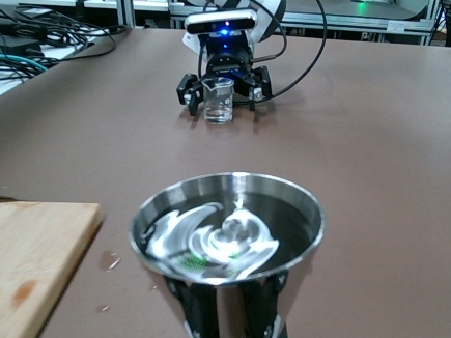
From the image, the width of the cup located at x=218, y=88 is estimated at 4 cm.
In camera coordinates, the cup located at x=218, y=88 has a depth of 60 cm.
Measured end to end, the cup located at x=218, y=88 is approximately 7 cm.
